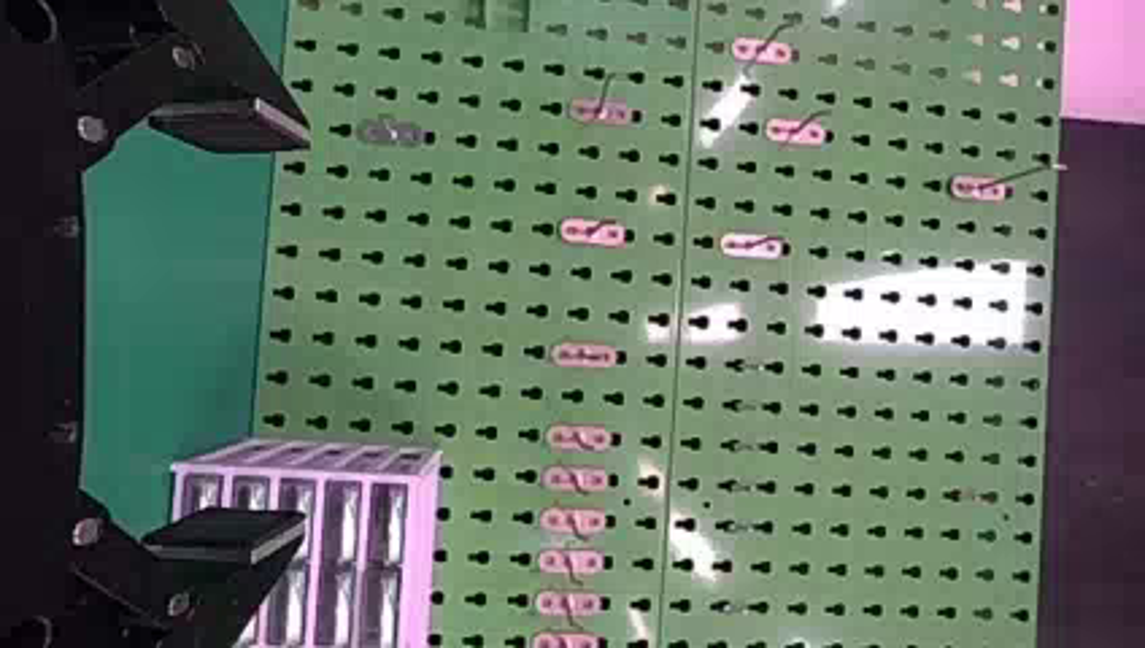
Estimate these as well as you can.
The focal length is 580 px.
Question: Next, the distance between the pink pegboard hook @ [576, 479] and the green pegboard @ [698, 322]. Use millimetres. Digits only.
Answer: 244

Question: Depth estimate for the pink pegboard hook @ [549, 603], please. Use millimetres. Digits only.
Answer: 691

